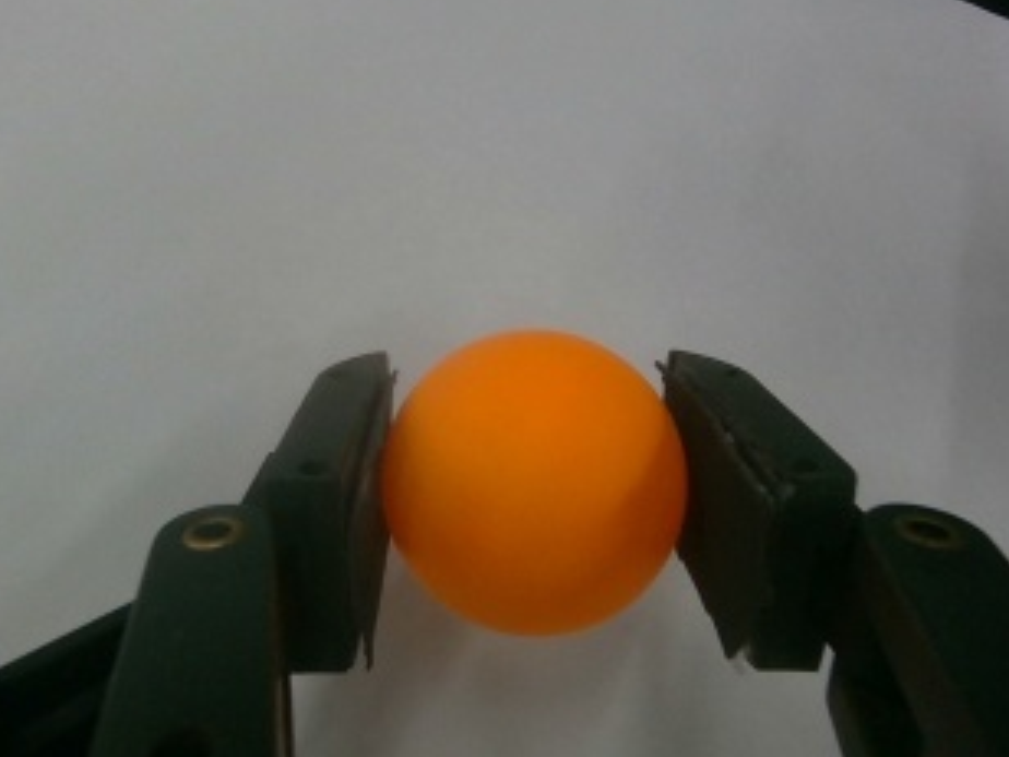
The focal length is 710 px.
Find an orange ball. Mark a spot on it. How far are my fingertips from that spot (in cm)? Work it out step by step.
Where the fingertips would meet: pixel (520, 414), depth ≈ 11.4 cm
Orange ball: pixel (532, 457), depth ≈ 7.0 cm
Ahead = object depth − fingertip depth = 7.0 − 11.4 = -4.4 cm
Right of the fingertips ≈ -0.2 cm
Down from the fingertips ≈ 0.1 cm
Straight-line distance = √(ahead² + right² + down²) = √((-4.4)² + (-0.2)² + 0.1²) = 4.4 cm
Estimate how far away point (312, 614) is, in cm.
7.2
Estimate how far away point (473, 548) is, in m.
0.072
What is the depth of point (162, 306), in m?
0.143
